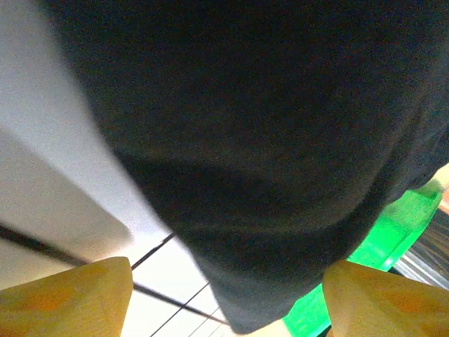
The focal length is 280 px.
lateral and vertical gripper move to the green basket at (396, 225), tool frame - 0.238 m to the right; 0.165 m down.
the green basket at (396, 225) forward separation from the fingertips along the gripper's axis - 0.241 m.
